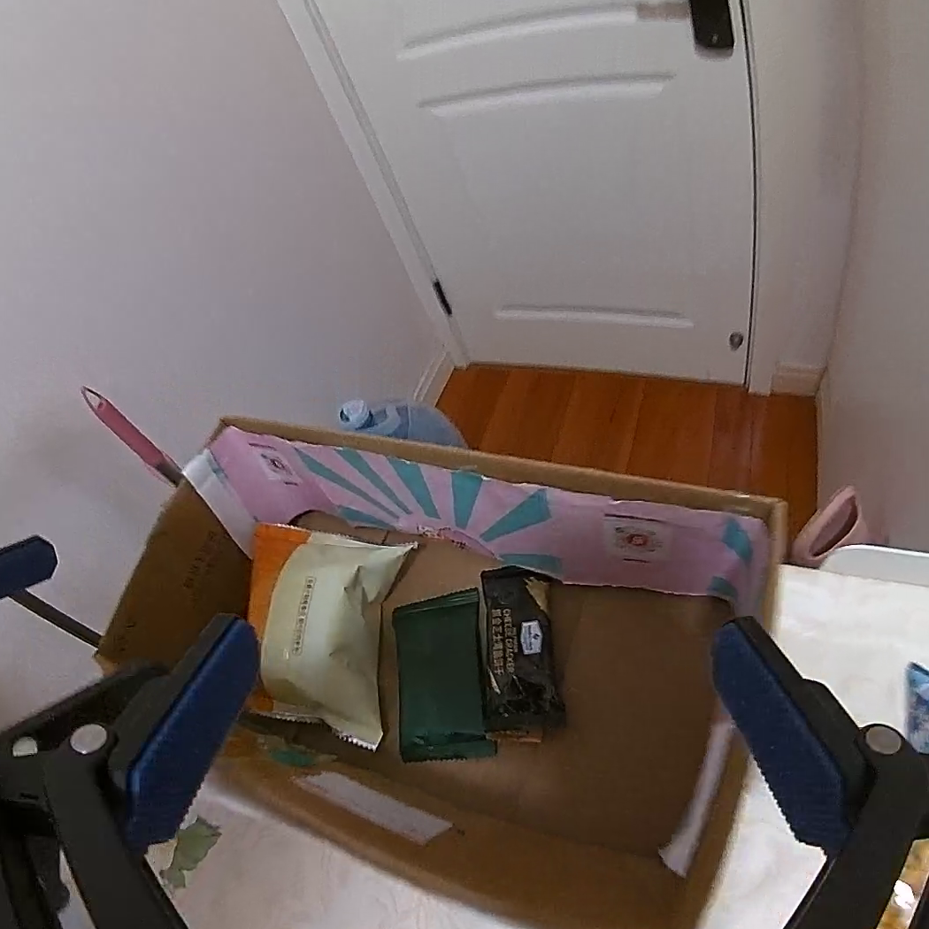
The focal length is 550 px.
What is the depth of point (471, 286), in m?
1.281
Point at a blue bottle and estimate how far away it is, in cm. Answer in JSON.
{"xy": [389, 418], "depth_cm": 87.6}
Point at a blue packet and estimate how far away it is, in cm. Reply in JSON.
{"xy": [925, 689], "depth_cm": 19.4}
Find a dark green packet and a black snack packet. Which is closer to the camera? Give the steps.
Dark green packet: pixel (438, 653), depth ~ 28.9 cm
Black snack packet: pixel (522, 697), depth ~ 25.1 cm
Compare the depths: 25.1 < 28.9
Closer: black snack packet
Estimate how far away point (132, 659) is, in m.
0.253
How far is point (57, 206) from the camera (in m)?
0.514
